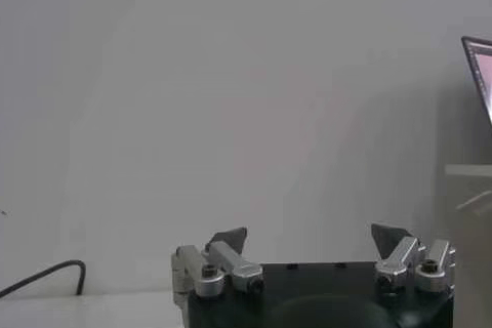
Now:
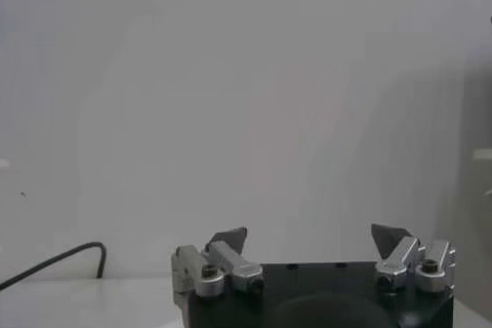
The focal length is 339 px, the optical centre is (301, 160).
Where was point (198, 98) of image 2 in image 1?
[177, 118]
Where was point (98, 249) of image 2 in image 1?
[77, 267]
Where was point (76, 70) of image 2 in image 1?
[57, 92]
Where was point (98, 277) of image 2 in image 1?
[78, 294]
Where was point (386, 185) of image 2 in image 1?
[363, 199]
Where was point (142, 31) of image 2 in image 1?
[123, 53]
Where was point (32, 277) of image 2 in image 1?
[10, 295]
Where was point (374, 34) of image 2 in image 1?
[350, 54]
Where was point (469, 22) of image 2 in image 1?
[443, 41]
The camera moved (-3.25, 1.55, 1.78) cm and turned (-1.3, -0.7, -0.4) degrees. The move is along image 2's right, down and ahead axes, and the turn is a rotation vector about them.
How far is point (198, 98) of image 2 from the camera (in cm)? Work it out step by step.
Same point in image 1: (177, 118)
Lens distortion: small
With the camera's turn undone = (177, 118) rotated by (1.3, 0.7, 0.4) degrees = (182, 110)
Parallax in x = 182 - 198 = -16 px
Pixels from centre = 182 - 301 = -119 px
Depth = (focal length * move right - pixels from centre * move ahead) / parallax = (339 * (-3.25) - (-119) * 1.78) / (-16) = (-1101.75 - (-211.82)) / (-16) = -889.93 / (-16) = 55.6 cm
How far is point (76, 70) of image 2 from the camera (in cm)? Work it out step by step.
Same point in image 1: (57, 92)
Lens distortion: small
With the camera's turn undone = (57, 92) rotated by (1.3, 0.7, 0.4) degrees = (63, 83)
Parallax in x = 63 - 76 = -13 px
Pixels from centre = 63 - 301 = -238 px
Depth = (focal length * move right - pixels from centre * move ahead) / parallax = (339 * (-3.25) - (-238) * 1.78) / (-13) = (-1101.75 - (-423.64)) / (-13) = -678.11 / (-13) = 52.2 cm
